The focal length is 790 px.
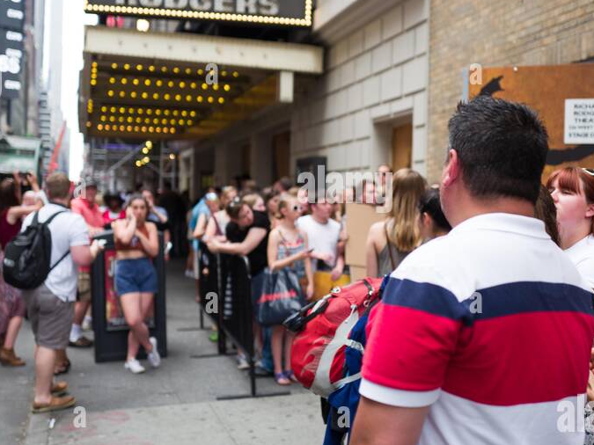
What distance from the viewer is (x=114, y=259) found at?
29.0 feet

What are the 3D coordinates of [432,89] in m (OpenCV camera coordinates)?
(1.96, -1.92, 11.35)

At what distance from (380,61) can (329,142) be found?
280cm

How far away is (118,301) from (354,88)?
280 inches

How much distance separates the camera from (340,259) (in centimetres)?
861

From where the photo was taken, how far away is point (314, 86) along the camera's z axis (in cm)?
1680

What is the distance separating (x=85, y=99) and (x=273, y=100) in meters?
4.99

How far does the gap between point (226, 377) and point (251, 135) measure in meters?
15.3

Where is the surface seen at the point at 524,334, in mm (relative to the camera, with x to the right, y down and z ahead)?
(514, 253, 1756)

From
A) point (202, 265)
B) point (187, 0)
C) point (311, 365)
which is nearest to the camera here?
point (311, 365)

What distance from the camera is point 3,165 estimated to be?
31.1 m

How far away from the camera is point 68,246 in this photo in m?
7.07

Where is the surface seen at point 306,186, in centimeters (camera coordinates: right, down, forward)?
(20, -70, 1520)

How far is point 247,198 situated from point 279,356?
1781mm

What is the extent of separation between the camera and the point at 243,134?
2422 cm

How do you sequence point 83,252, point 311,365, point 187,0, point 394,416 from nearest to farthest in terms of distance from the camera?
point 394,416, point 311,365, point 83,252, point 187,0

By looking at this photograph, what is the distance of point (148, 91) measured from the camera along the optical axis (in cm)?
1932

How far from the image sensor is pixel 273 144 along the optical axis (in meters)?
21.8

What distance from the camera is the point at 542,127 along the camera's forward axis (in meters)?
2.00

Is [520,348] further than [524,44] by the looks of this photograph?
No

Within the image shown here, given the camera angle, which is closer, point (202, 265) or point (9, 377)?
point (9, 377)

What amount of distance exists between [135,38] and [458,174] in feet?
45.8

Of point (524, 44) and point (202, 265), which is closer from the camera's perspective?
point (524, 44)
